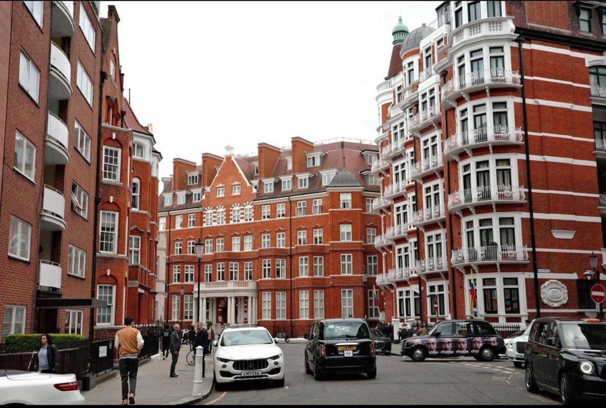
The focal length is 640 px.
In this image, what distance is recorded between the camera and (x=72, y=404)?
10.3 m

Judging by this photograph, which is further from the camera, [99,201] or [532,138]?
[532,138]

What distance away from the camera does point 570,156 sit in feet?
122

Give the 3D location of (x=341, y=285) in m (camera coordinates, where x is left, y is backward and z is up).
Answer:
(-3.84, -64.12, -8.16)

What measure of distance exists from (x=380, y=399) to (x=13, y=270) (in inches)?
460

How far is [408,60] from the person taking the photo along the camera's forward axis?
48.0 m

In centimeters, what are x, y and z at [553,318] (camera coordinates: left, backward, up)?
(-572, -1469, -261)

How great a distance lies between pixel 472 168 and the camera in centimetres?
3650

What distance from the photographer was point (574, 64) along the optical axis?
38188 millimetres

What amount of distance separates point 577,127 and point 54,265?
2966cm

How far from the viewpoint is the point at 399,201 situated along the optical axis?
49469mm

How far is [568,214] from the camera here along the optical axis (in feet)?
120

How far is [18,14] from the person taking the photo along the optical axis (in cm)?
1909

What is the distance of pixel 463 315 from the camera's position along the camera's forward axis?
121 ft

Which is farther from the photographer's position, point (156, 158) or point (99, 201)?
point (156, 158)

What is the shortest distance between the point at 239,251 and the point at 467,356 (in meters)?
44.9

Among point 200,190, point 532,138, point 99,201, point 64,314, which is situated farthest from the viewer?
point 200,190

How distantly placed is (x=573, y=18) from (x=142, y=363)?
104ft

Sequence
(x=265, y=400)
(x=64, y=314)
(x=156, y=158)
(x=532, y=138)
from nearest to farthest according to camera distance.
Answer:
(x=265, y=400), (x=64, y=314), (x=532, y=138), (x=156, y=158)

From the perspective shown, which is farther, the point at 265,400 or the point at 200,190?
the point at 200,190

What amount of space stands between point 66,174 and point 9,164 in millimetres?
5370

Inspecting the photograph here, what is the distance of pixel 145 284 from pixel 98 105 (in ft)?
45.7

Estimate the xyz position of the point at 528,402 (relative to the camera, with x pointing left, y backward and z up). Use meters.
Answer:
(-4.76, -13.62, -4.19)
